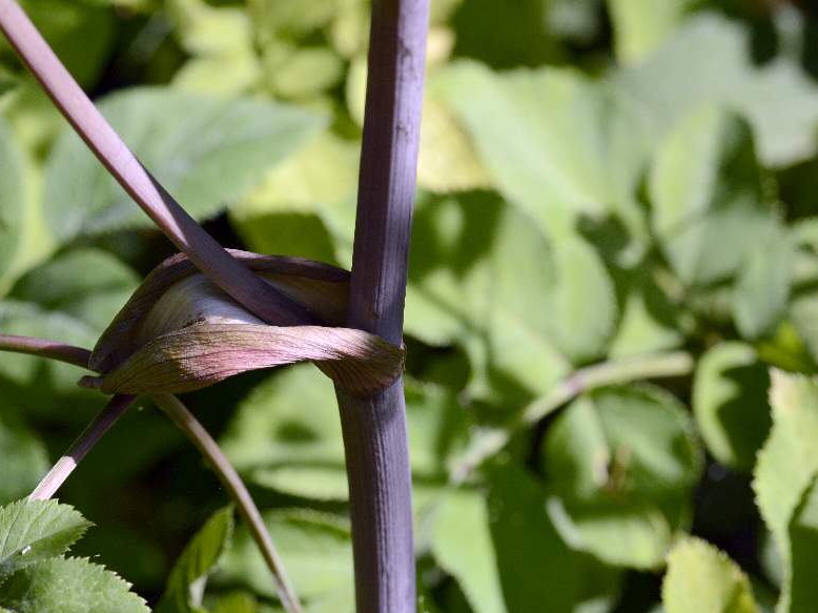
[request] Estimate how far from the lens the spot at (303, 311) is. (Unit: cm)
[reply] Its depth is about 39.3 cm.
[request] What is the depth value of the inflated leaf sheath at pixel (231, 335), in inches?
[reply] Somewhere near 14.3 in.
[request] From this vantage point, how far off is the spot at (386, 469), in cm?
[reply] I'd estimate 40.7 cm.
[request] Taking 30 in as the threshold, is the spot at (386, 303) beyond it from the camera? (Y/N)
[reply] N
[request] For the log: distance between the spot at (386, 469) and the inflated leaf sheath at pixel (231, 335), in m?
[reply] The distance is about 0.065 m.
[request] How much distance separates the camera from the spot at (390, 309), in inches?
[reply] It's about 15.2 in away.
